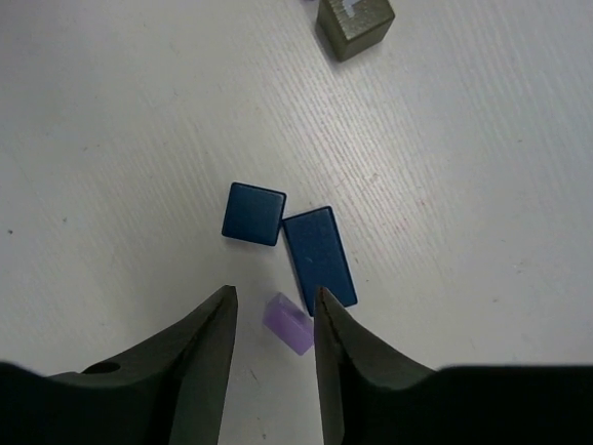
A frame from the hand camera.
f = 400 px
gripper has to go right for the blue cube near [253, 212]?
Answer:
No.
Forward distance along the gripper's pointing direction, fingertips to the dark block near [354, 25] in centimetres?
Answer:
13.5cm.
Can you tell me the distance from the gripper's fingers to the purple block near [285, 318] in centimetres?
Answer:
7.2cm.
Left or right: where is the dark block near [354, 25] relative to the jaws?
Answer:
Right.
